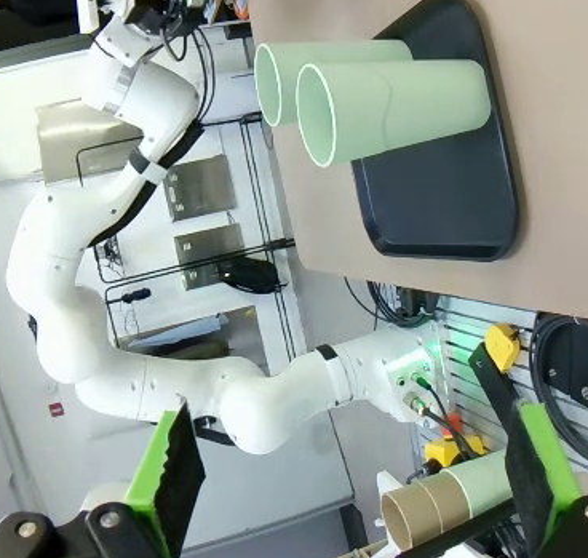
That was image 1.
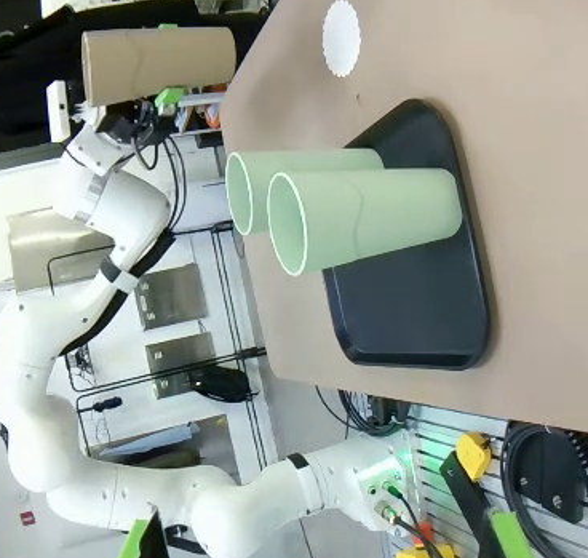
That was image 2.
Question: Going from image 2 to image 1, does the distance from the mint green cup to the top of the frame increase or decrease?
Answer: decrease

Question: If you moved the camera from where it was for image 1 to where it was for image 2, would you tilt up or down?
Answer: up

